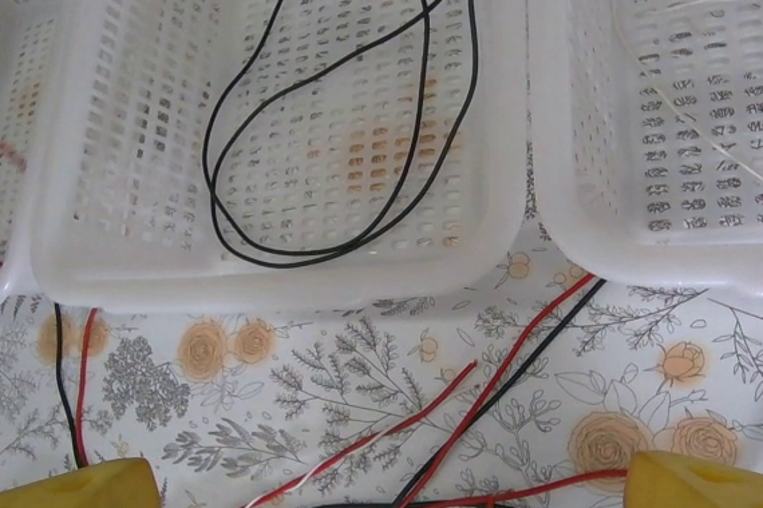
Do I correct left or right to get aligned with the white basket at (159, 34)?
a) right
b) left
b
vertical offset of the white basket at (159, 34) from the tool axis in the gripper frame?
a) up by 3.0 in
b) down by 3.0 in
a
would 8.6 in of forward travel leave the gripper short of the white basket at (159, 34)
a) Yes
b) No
a
